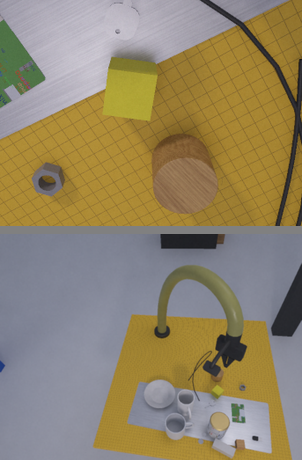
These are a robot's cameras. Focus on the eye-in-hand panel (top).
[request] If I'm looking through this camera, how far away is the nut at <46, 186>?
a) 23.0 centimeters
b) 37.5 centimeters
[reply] b)
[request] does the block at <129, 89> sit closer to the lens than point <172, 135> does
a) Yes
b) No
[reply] a)
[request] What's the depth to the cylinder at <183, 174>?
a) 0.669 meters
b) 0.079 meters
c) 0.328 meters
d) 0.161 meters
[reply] c)
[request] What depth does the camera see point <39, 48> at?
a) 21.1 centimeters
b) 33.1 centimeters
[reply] b)
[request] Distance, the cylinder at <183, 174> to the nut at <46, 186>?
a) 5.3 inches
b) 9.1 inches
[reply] a)
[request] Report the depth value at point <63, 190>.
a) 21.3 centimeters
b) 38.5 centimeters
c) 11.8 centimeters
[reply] b)
